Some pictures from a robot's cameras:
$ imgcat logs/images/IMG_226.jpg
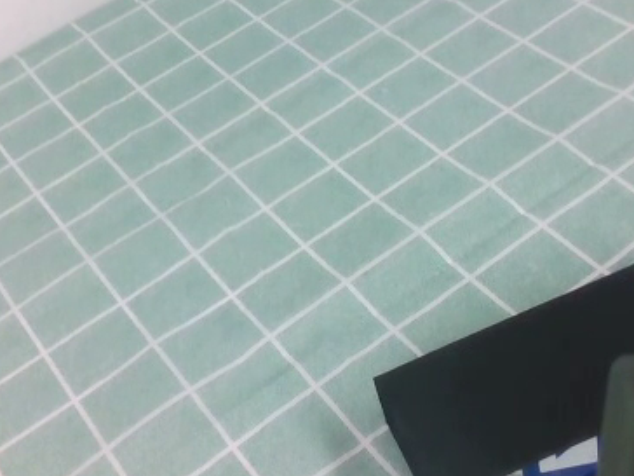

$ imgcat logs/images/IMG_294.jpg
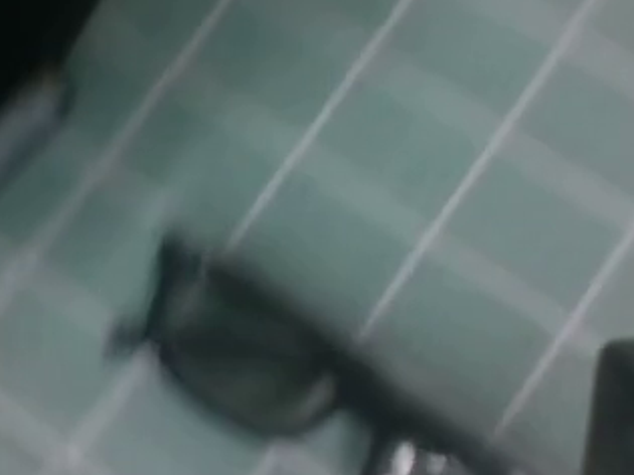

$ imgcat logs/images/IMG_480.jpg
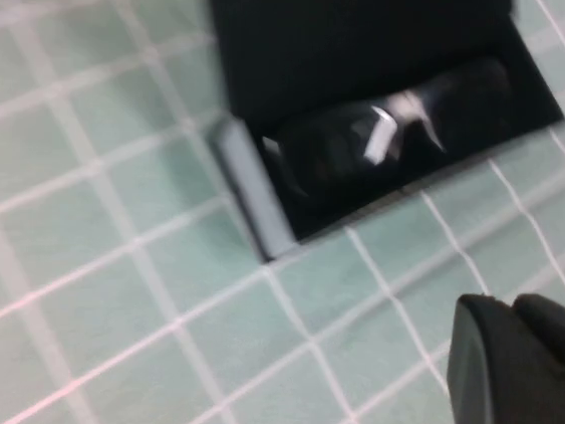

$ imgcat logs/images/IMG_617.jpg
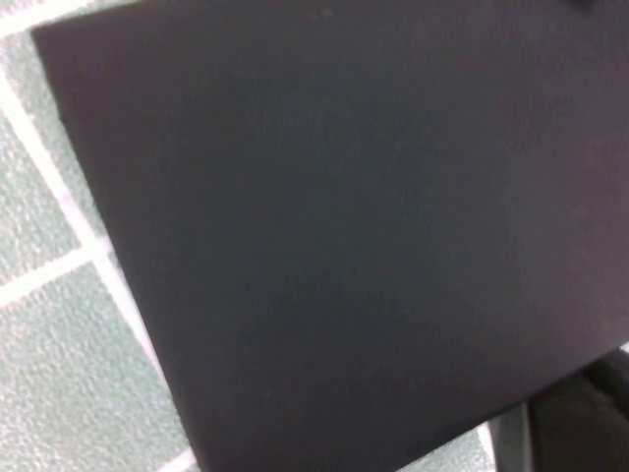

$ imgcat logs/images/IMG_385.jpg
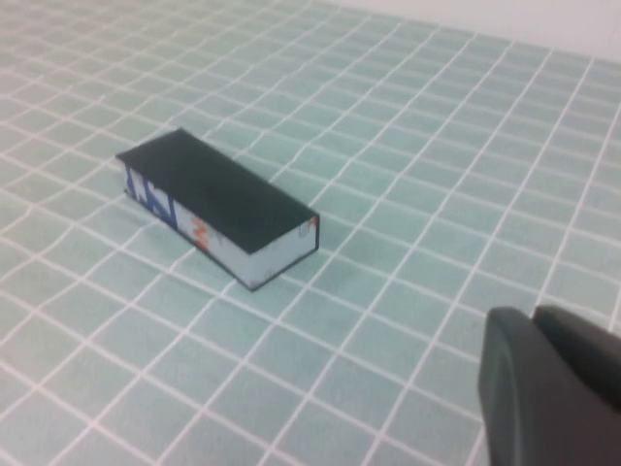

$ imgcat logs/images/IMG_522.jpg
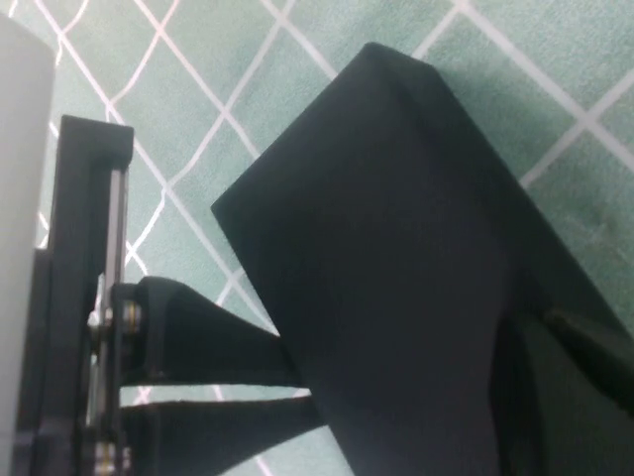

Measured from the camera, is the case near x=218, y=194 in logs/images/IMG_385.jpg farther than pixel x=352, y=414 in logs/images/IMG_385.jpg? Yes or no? Yes.
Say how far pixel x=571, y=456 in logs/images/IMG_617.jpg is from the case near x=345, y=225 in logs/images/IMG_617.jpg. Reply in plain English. Looks like 60 millimeters.
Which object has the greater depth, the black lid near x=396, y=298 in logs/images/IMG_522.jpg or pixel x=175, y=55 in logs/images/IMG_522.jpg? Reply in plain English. Pixel x=175, y=55 in logs/images/IMG_522.jpg lies farther out.
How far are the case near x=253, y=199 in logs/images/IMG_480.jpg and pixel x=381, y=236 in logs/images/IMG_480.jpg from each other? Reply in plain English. approx 70 millimeters
